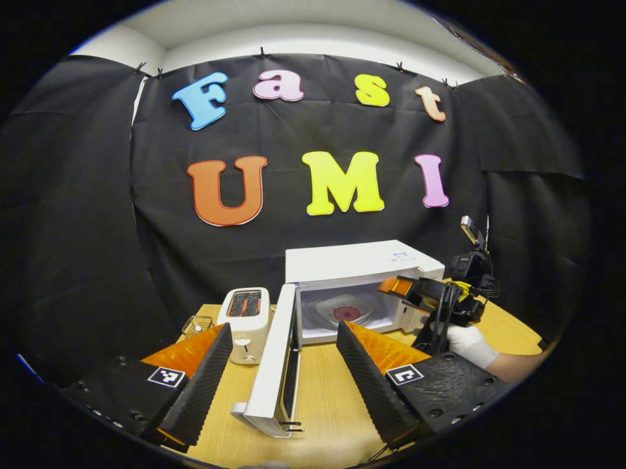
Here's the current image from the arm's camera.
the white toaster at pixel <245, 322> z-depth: 41.5 centimeters
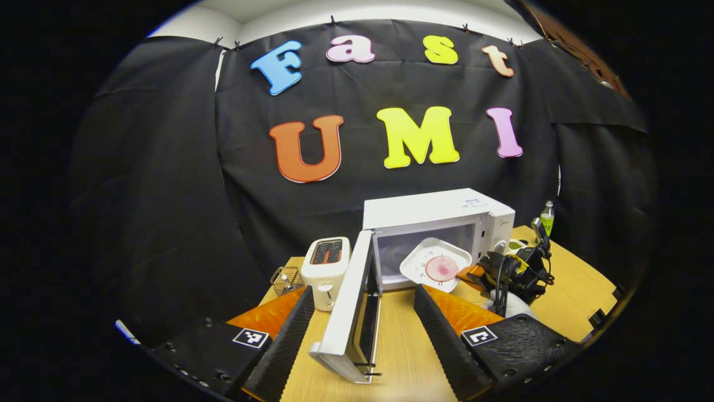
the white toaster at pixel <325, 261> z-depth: 49.8 centimeters
